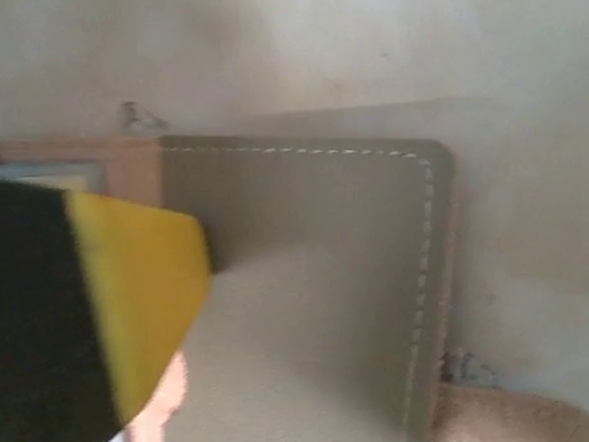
The 3D distance between the spot at (x=381, y=314) and the spot at (x=252, y=381) comes to 3.3 centimeters.
The distance between the camera and the spot at (x=453, y=287) comes out to 11.3 centimeters.
In this image, the depth of the spot at (x=252, y=381) is roughly 13.2 centimeters.
